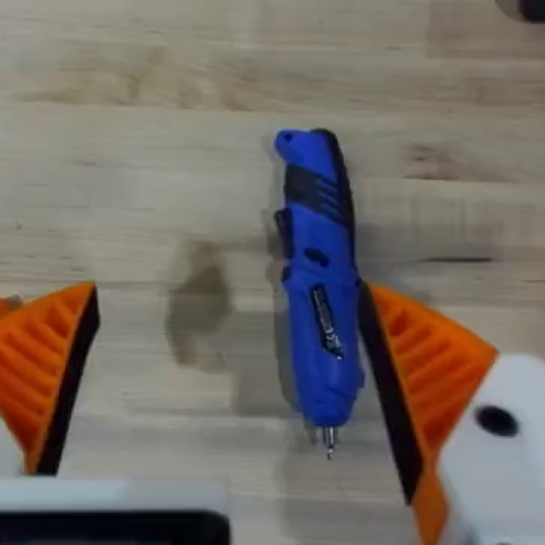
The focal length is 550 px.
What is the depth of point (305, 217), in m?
0.382
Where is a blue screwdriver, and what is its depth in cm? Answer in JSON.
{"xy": [315, 218], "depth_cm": 38.0}
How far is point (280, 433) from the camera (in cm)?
41.4
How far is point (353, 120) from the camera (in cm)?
41.9
